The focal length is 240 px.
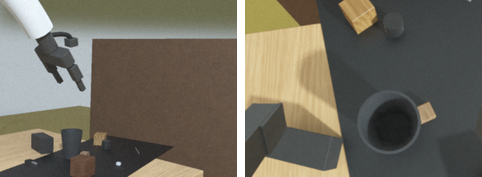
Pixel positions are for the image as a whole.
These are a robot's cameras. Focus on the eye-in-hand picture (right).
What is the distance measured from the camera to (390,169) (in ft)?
1.09

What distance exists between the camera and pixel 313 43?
0.41 meters

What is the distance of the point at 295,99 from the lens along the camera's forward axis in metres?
0.39

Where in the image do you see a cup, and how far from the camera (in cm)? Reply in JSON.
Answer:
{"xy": [388, 122], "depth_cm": 34.5}

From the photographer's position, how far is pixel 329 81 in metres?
0.39

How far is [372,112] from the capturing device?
11.97 inches

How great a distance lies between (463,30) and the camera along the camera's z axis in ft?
1.18

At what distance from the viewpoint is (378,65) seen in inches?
14.75

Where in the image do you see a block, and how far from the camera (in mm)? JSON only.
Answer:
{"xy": [308, 149], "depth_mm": 310}

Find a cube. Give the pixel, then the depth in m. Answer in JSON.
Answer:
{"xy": [426, 112], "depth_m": 0.321}

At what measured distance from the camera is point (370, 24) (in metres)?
0.39

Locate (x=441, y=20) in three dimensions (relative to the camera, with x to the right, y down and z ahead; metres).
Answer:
(0.123, -0.106, 0.371)
